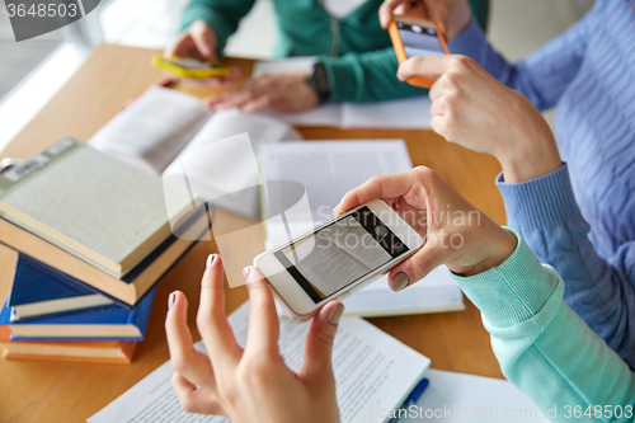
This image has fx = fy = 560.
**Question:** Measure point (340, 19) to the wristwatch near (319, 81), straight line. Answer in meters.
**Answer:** 0.194 meters

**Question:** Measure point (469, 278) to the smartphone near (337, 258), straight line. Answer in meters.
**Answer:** 0.132 meters

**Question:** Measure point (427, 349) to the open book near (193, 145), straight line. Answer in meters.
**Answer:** 0.401 meters

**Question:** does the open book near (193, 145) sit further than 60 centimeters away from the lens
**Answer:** yep

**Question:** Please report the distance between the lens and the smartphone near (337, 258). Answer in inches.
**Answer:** 18.6 inches

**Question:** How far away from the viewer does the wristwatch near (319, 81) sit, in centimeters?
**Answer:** 86.4 centimeters

